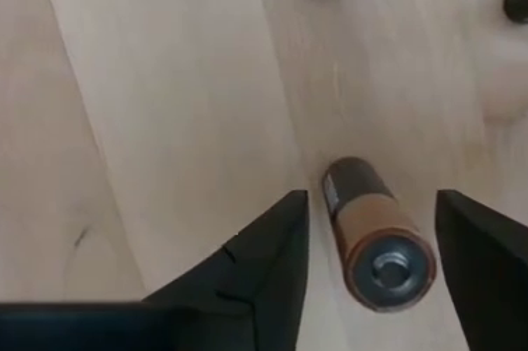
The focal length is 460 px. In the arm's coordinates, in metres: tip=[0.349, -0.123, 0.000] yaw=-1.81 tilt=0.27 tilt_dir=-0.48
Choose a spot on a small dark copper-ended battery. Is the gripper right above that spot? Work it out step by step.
Small dark copper-ended battery: at (388, 260)
Where the gripper would land: (374, 208)
Gap right in the picture ≈ -0.004 m
Gap up in the picture ≈ 0.001 m
Picture right, in the arm's axes = (cos(yaw), sin(yaw)) = (cos(-1.81), sin(-1.81)) = (-0.237, -0.972)
Picture up, in the arm's axes = (-sin(yaw), cos(yaw)) = (0.972, -0.237)
Move = gap right · picture right + gap up · picture up = -0.004 · (-0.237, -0.972) + 0.001 · (0.972, -0.237) = (0.002, 0.004) m
New position = tip + move = (0.349, -0.123) + (0.002, 0.004) = (0.351, -0.119) m
Distance to move = √(0.002² + 0.004²) = 0.004 m
Lined up (within 0.02 m)? 0.004 < 0.02, so yes
